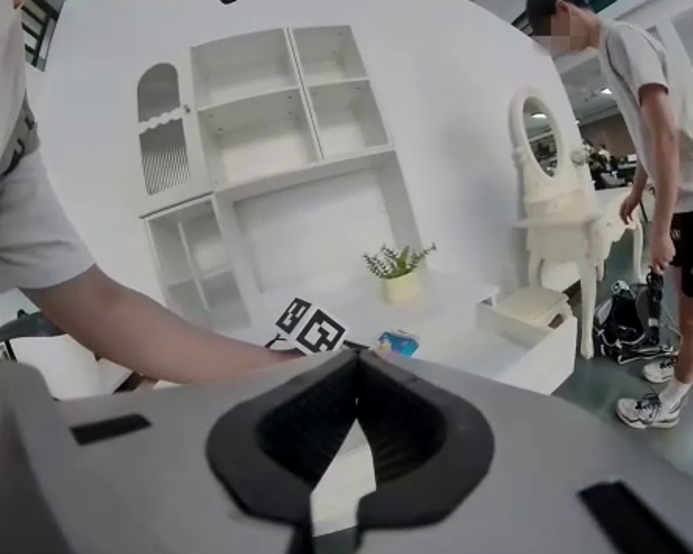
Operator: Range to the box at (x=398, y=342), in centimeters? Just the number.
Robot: 41.9
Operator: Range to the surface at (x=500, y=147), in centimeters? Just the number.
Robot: 112.5
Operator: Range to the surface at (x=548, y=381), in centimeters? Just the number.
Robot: 37.8
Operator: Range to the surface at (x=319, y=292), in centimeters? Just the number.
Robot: 107.1
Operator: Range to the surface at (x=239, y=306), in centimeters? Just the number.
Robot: 104.2
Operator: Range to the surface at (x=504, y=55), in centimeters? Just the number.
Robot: 101.0
